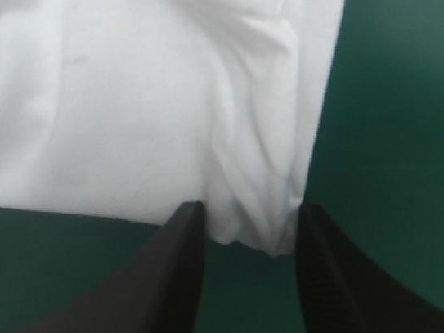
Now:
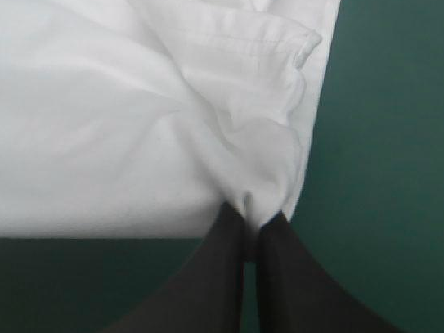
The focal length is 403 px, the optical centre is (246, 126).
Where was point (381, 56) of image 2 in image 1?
out of view
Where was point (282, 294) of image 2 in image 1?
on the gripper
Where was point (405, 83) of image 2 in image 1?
out of view
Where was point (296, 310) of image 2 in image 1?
on the gripper
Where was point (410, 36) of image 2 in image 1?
out of view
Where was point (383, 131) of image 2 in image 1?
out of view
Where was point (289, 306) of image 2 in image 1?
on the gripper
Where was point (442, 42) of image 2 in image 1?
out of view
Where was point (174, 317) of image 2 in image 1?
on the gripper
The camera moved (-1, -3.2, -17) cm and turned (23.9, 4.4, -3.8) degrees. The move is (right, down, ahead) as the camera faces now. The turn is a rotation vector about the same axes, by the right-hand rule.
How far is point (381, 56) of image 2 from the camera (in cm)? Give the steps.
In image 1: out of view, so can't triangulate
Depth by eye ≈ 26.4 cm
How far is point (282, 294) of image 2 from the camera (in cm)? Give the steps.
In image 1: it moves with the camera, so can't triangulate
Depth by eye ≈ 7.4 cm
